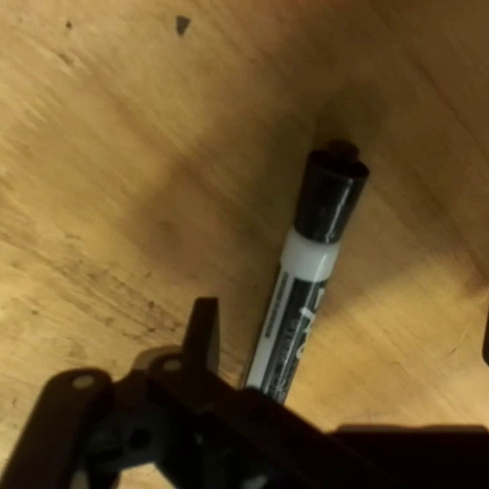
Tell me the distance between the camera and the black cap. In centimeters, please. 13.6 centimeters.
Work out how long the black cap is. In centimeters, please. 3.0 centimeters.
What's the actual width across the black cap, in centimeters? 1.7 centimeters.
